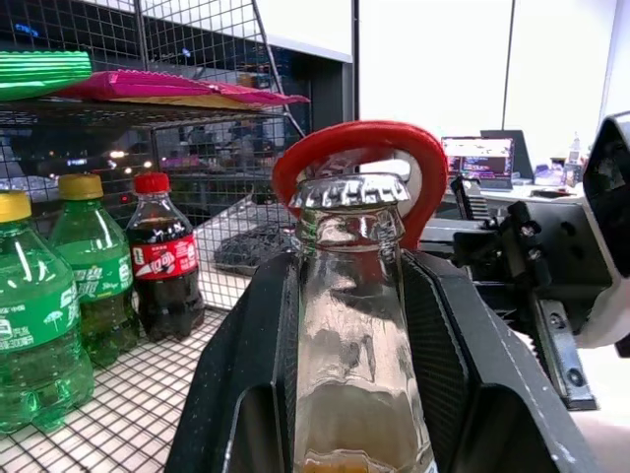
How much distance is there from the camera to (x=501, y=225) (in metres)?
0.167

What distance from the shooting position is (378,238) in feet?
0.286

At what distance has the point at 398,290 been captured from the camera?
0.293 ft

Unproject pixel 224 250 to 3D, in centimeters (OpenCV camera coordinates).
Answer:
(-12.7, 2.0, 54.7)

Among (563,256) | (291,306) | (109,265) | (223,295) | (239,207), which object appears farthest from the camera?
(239,207)

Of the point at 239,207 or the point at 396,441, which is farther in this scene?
the point at 239,207

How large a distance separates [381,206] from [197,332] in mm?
345

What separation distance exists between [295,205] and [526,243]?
10.4cm

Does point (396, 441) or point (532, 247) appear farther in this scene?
point (532, 247)

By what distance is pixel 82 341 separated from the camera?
1.048 ft

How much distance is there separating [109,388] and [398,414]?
292 mm

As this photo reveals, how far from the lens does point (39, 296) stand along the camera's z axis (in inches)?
9.84

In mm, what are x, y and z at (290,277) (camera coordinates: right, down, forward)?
(-6, 9, 89)

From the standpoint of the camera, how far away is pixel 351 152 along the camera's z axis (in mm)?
94

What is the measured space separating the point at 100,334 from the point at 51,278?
0.292 feet

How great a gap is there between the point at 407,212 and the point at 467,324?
0.152 ft

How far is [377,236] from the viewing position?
87 millimetres

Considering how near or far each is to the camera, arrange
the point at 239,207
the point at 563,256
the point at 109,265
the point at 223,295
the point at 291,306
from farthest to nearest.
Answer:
the point at 239,207 > the point at 223,295 > the point at 109,265 > the point at 563,256 > the point at 291,306

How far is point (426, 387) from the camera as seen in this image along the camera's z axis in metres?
0.078

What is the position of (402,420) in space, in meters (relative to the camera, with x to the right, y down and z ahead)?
(0.020, 0.042, 0.089)

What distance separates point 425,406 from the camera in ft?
0.260

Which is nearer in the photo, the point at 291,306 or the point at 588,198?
the point at 291,306

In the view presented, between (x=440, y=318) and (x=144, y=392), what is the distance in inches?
11.67
